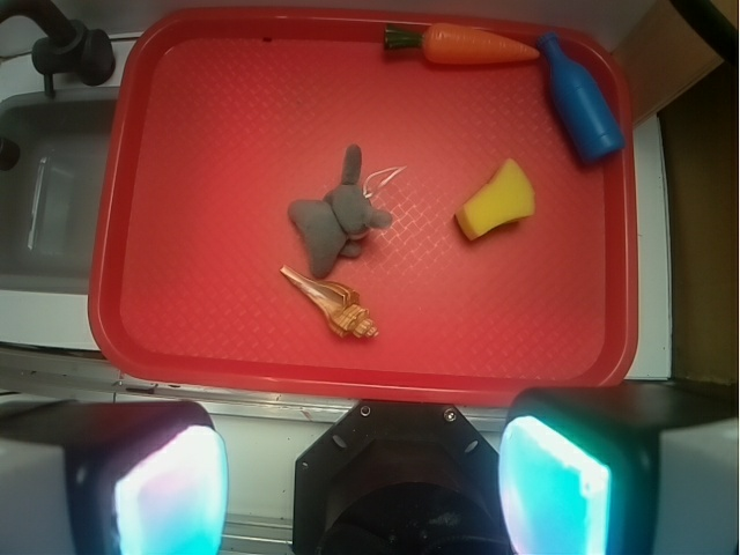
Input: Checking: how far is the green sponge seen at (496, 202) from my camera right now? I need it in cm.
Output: 26.6 centimetres.
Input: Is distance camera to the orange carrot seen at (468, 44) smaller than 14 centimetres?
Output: No.
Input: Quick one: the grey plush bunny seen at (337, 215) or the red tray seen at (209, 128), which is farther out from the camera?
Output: The red tray.
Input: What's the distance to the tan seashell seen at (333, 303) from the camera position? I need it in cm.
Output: 26.8 centimetres.
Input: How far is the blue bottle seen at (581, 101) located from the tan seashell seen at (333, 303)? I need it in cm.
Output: 23.9 centimetres.
